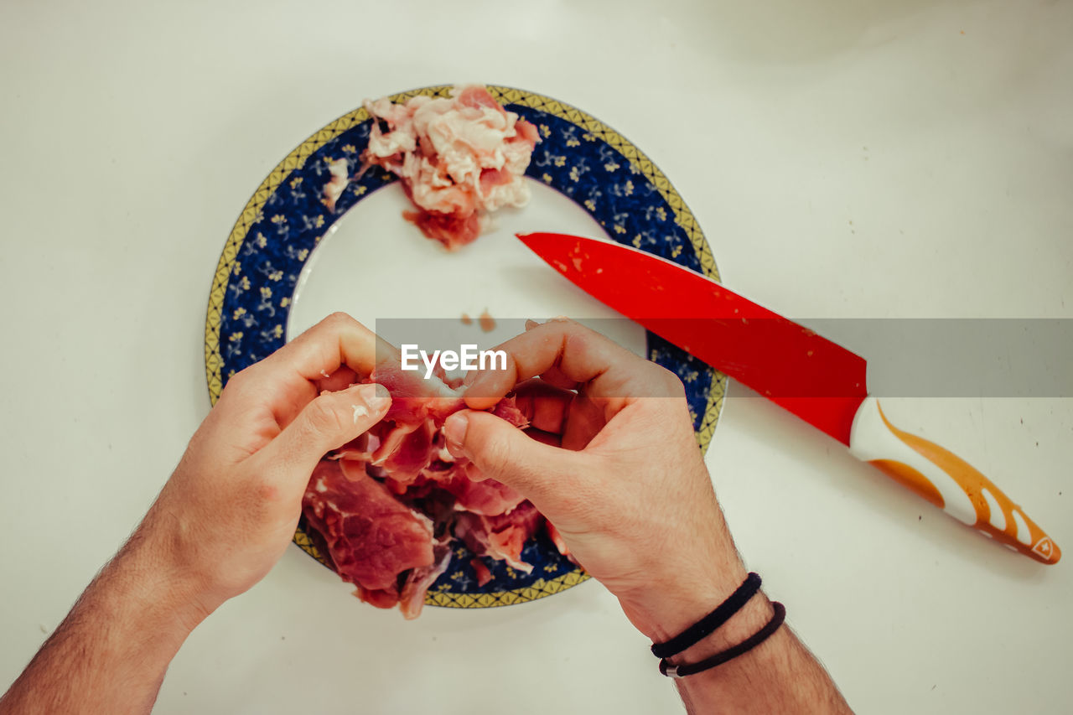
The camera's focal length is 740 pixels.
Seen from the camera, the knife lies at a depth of sixteen inches.
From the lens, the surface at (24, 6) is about seventeen inches away.
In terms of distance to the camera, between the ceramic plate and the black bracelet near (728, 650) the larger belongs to the ceramic plate.
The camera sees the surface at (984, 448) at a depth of seventeen inches.
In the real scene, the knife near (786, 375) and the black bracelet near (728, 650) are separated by six inches, point to point.
